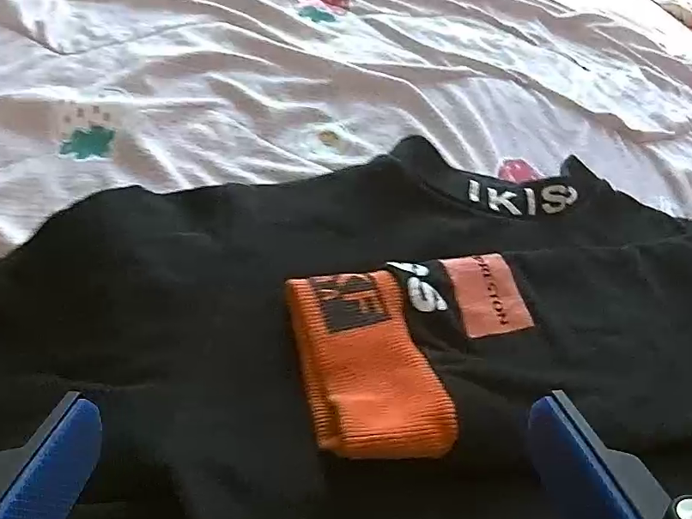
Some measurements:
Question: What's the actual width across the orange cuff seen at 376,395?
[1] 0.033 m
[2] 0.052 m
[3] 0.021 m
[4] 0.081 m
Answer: 2

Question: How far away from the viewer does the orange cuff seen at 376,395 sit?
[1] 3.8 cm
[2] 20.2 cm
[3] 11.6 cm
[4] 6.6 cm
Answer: 2

